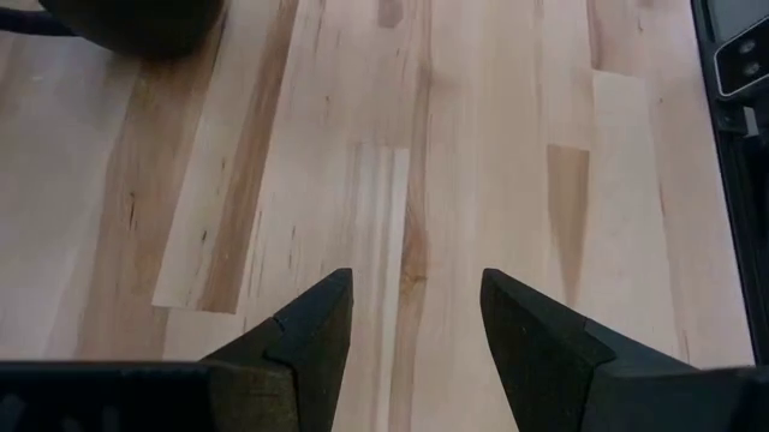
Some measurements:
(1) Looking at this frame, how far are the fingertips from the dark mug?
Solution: 8.4 in
